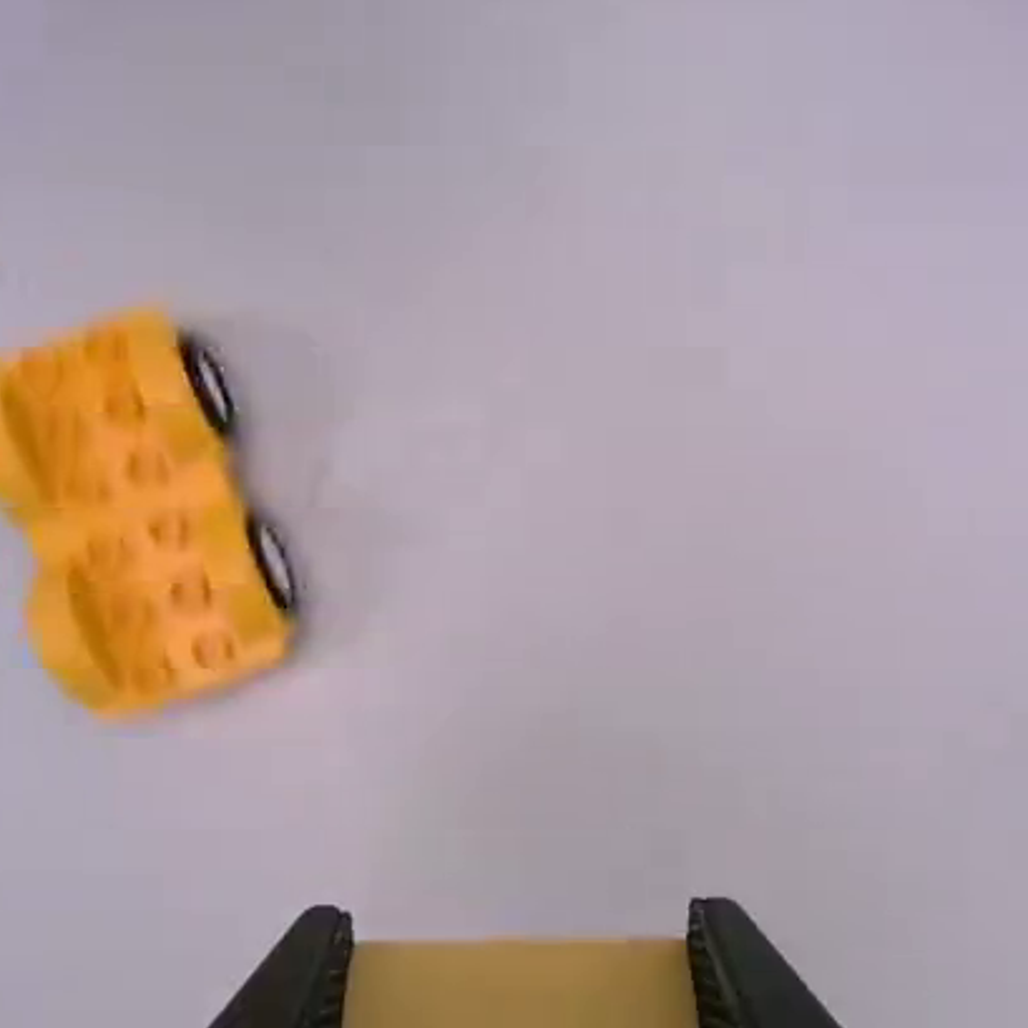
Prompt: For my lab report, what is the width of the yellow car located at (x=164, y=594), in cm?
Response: about 5.0 centimetres

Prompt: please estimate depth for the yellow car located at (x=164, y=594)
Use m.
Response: about 0.233 metres

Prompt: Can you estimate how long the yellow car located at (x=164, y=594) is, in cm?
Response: about 9.0 centimetres

